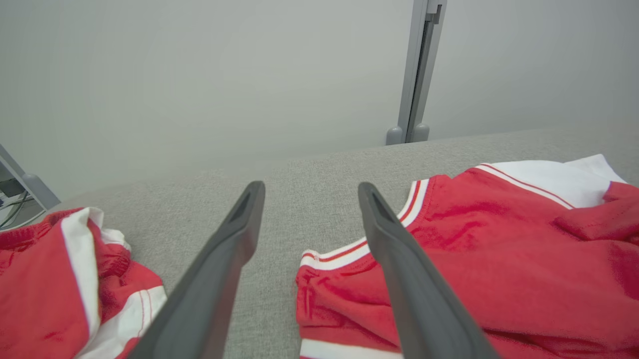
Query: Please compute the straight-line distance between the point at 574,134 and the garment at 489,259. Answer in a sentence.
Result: The actual distance between the point at 574,134 and the garment at 489,259 is close to 343 mm.
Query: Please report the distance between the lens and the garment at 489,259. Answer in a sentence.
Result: From where the picture was taken, the garment at 489,259 is about 144 mm away.
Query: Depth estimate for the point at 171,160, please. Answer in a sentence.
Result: Measured from the camera, the point at 171,160 is 610 mm away.
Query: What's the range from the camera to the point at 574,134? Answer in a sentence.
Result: The point at 574,134 lies at roughly 333 mm from the camera.
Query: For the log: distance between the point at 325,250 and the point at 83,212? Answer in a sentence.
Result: As the crow flies, the point at 325,250 to the point at 83,212 is 195 mm.
